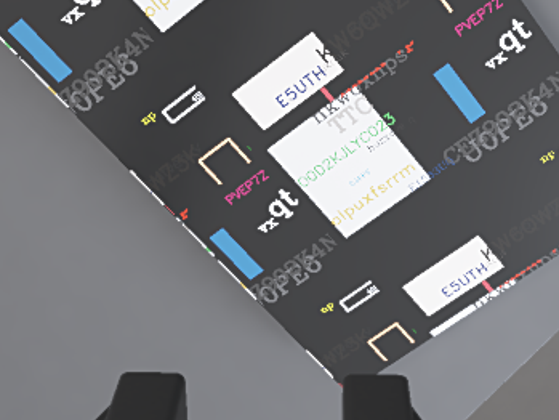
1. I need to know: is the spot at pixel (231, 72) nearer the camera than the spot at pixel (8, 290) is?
Yes
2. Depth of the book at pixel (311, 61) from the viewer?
About 33.0 cm
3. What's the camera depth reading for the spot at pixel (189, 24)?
About 32.3 cm
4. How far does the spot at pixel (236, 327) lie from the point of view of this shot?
About 41.5 cm
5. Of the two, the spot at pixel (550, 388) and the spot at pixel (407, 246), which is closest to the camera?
The spot at pixel (407, 246)
